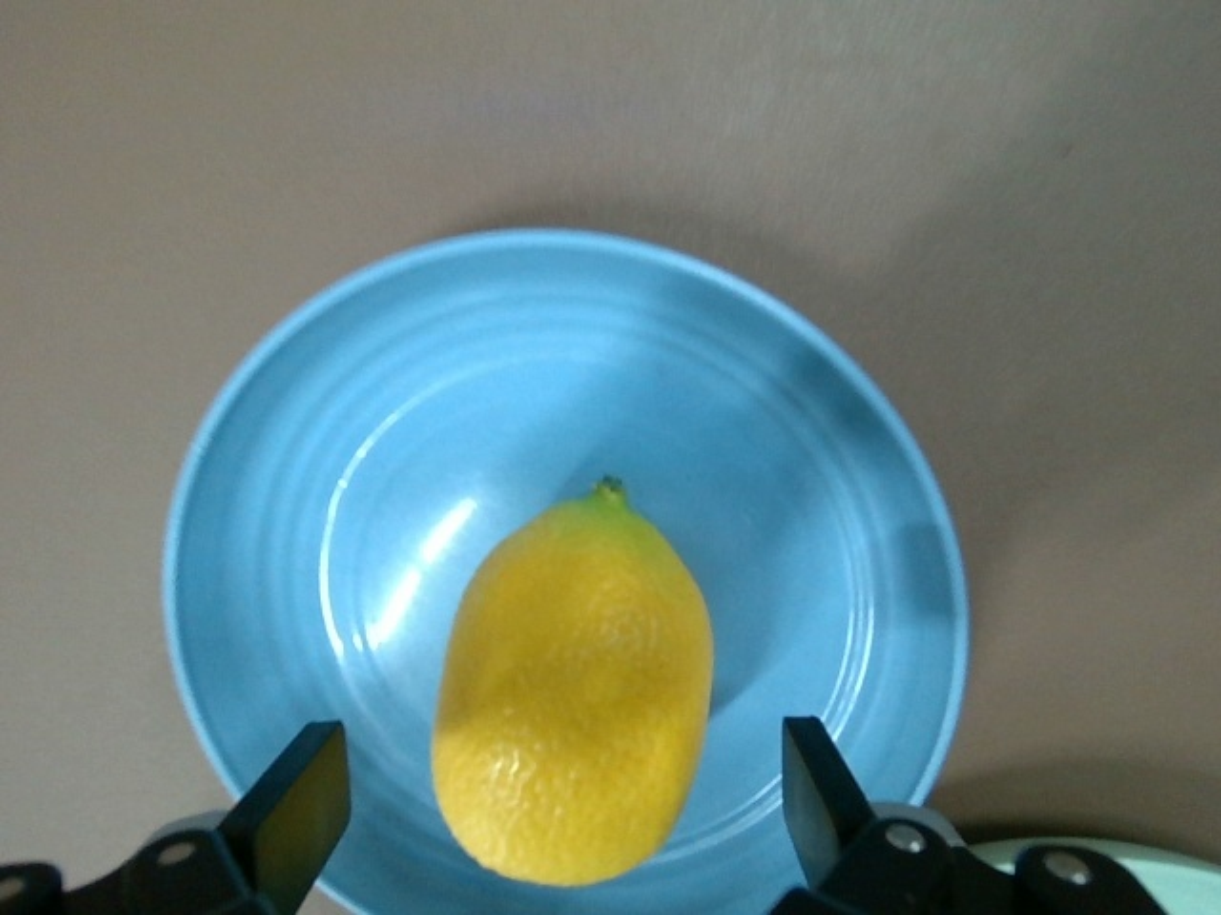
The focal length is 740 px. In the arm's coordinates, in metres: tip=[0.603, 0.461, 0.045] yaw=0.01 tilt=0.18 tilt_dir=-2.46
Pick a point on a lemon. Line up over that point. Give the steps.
Lemon: pixel (575, 692)
Spot straight below the gripper: (566, 729)
Offset right in the picture: about 0.005 m
Offset up in the picture: about 0.021 m
Picture right, in the arm's axes = (cos(yaw), sin(yaw)) = (cos(0.01), sin(0.01)) = (1.000, 0.010)
Picture up, in the arm's axes = (-sin(yaw), cos(yaw)) = (-0.010, 1.000)
Move = offset right * picture right + offset up * picture up = 0.005 * (1.000, 0.010) + 0.021 * (-0.010, 1.000) = (0.005, 0.021) m
New position = tip + move = (0.603, 0.461) + (0.005, 0.021) = (0.608, 0.482) m
Length of the move = sqrt(0.005^2 + 0.021^2) = 0.022 m
Lined up before the move (within 0.02 m)? 0.022 >= 0.02, so no
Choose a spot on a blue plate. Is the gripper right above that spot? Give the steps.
Blue plate: pixel (266, 498)
Spot straight below the gripper: (566, 729)
Offset right in the picture: about -0.082 m
Offset up in the picture: about 0.045 m
Picture right, in the arm's axes = (cos(yaw), sin(yaw)) = (cos(0.01), sin(0.01)) = (1.000, 0.010)
Picture up, in the arm's axes = (-sin(yaw), cos(yaw)) = (-0.010, 1.000)
Move = offset right * picture right + offset up * picture up = -0.082 * (1.000, 0.010) + 0.045 * (-0.010, 1.000) = (-0.082, 0.044) m
New position = tip + move = (0.603, 0.461) + (-0.082, 0.044) = (0.521, 0.505) m
Length of the move = sqrt((-0.082)^2 + 0.044^2) = 0.093 m
Lined up (within 0.02 m)? 0.093 >= 0.02, so no
